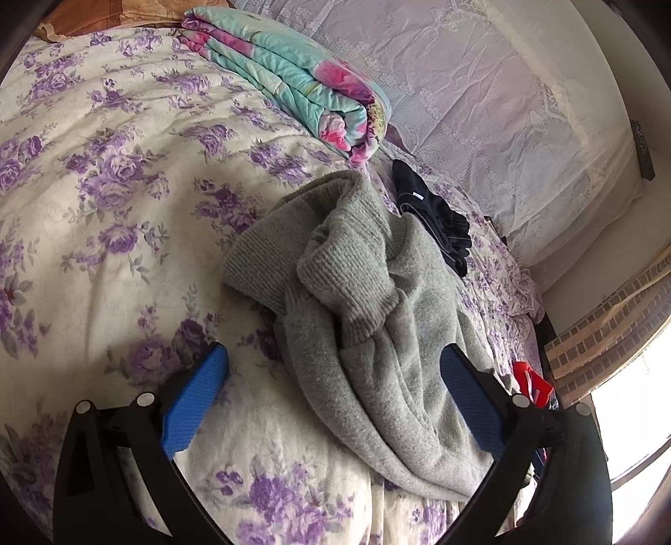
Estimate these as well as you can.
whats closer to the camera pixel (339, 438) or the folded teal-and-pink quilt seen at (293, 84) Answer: Pixel (339, 438)
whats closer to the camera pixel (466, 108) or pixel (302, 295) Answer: Pixel (302, 295)
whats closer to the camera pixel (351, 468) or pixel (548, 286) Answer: Pixel (351, 468)
